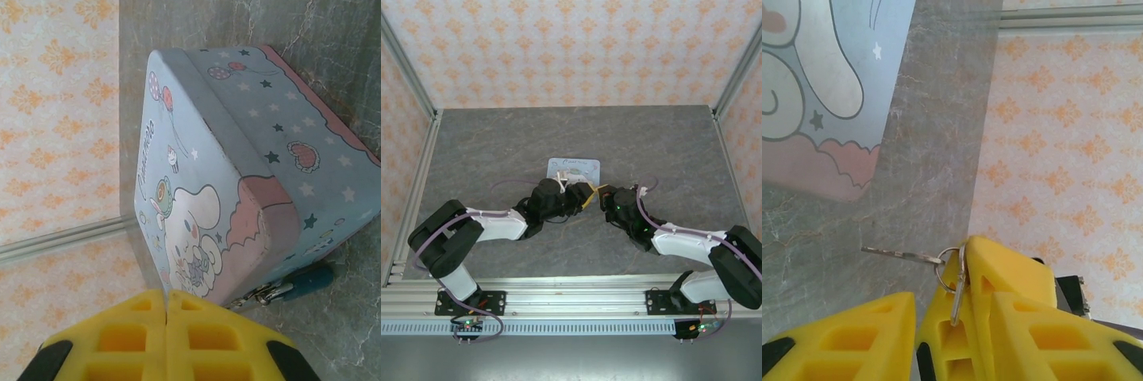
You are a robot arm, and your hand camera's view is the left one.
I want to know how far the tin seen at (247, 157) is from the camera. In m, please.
0.132 metres
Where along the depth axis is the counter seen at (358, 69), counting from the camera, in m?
0.150 metres
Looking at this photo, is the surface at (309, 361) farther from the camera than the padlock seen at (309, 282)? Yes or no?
yes
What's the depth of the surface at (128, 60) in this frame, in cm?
46.8 centimetres
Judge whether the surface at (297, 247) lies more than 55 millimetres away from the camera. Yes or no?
yes
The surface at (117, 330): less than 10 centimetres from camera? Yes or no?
yes
